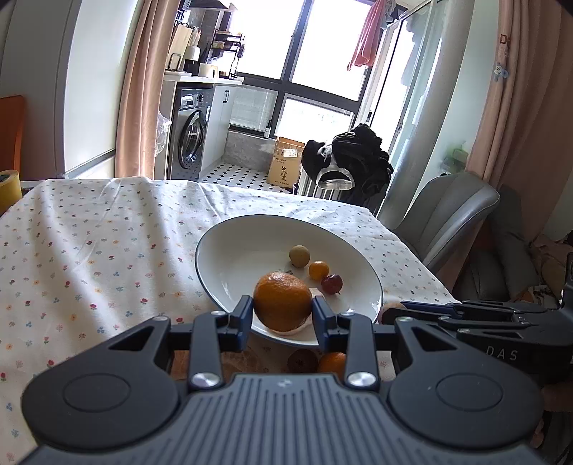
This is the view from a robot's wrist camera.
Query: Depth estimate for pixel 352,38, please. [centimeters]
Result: Depth: 203.2 centimeters.
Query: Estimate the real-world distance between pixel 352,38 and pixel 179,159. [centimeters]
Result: Close to 204.4 centimeters.
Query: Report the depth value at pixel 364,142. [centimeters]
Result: It's 118.8 centimeters away.
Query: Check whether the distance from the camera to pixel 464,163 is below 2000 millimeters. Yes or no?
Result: Yes.
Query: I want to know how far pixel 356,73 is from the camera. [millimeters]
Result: Maybe 2243 millimeters.
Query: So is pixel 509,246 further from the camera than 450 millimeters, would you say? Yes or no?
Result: Yes.
